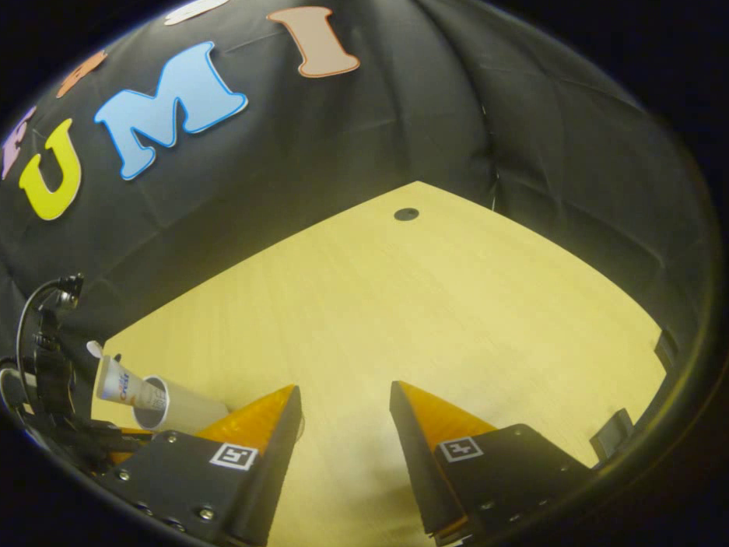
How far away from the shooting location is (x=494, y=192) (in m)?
0.674

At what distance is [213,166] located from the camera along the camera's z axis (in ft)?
1.425

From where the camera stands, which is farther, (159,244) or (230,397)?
(159,244)

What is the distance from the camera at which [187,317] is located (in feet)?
1.552

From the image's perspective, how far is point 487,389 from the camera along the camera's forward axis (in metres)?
0.220

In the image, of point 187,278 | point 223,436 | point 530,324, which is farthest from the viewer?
point 187,278

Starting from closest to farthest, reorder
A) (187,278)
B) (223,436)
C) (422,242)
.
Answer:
(223,436)
(422,242)
(187,278)

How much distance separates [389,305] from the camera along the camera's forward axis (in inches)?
13.76

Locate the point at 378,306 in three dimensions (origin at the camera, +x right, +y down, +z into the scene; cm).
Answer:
(2.0, 5.2, 35.3)

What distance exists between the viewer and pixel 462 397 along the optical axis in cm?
22.2

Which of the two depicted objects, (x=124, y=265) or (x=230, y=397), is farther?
(x=124, y=265)

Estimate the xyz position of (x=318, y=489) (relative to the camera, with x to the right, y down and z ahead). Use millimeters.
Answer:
(-35, 241, 161)

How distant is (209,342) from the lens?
15.22 inches

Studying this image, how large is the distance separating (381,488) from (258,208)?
609 mm

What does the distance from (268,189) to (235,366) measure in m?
0.418

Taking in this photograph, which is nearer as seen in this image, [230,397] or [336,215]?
[230,397]

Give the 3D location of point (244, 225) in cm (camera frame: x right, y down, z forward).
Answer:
(-27.4, -13.5, 54.4)

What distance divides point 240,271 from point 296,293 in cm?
22.1

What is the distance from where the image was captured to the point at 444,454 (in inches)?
2.51

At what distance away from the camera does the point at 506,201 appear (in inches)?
24.67

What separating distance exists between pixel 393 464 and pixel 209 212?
2.026 feet

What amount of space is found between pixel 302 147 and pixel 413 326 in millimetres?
462

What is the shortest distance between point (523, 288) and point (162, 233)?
0.732 m
